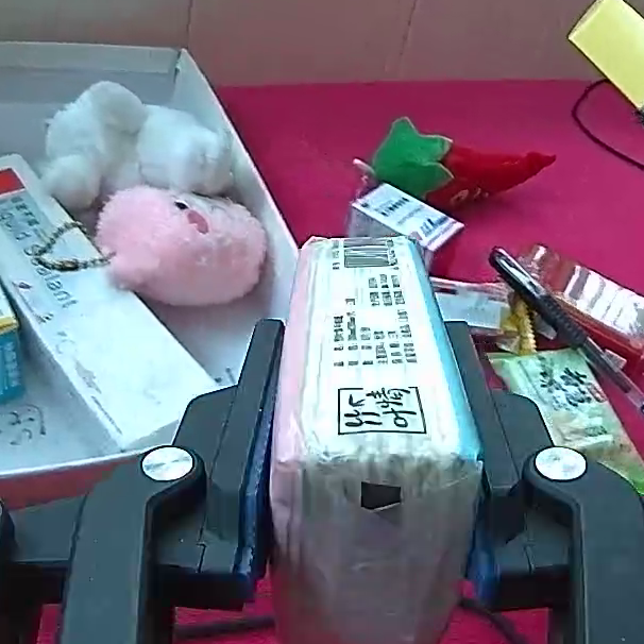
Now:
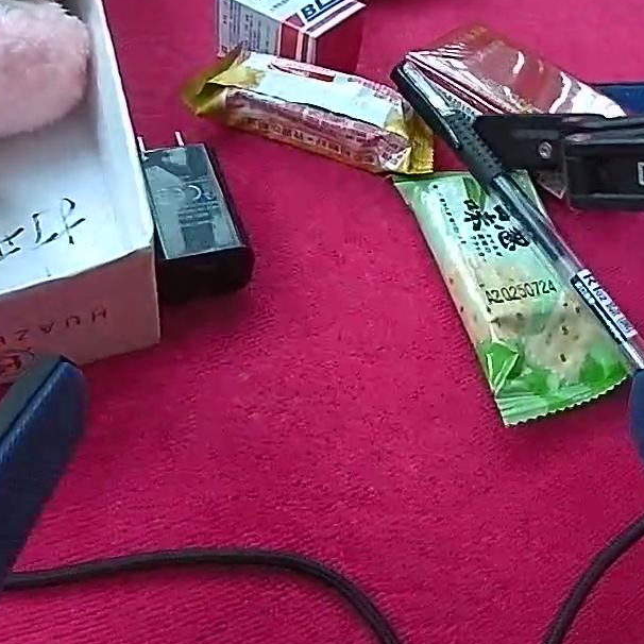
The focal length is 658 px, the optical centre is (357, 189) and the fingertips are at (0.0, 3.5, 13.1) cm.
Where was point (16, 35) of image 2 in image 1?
[224, 232]
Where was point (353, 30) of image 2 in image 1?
[456, 245]
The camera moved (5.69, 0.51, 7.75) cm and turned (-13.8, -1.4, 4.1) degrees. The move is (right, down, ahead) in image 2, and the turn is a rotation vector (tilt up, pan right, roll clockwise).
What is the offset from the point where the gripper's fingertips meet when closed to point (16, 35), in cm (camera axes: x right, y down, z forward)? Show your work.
In image 1: (224, 232)
Lens distortion: too large to triangulate
Estimated depth: about 17.8 cm
Right of the camera: about -10.4 cm
Down from the camera: about -4.7 cm
Offset = (right, down, depth) - fingertips = (-10.4, -4.7, 17.8) - (0.0, 3.5, 13.1) = (-10.4, -8.2, 4.7) cm
Is that point where the fingertips would close? no
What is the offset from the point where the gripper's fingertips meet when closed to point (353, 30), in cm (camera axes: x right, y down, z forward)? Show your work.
In image 1: (456, 245)
Lens distortion: small
With the camera's turn undone = (456, 245) rotated by (13.8, 1.4, -4.1) degrees = (472, 78)
Disparity in x = 472 - 353 = 119 px
Pixels from centre = 472 - 357 = 115 px
Depth = (focal length * move right - pixels from centre * move ahead) / disparity = (658 * 5.69 - 115 * 7.75) / 119 = (3744.02 - 891.25) / 119 = 2852.77 / 119 = 24.0 cm
Right of the camera = (x - centre x) * depth / focal length = (353 - 357) * 24.0 / 658 = -0.1 cm
Down from the camera = (y - centre y) * depth / focal length = (30 - 189) * 24.0 / 658 = -5.8 cm
Offset = (right, down, depth) - fingertips = (-0.1, -5.8, 24.0) - (0.0, 3.5, 13.1) = (-0.1, -9.3, 10.9) cm
Is that point where the fingertips would close? no
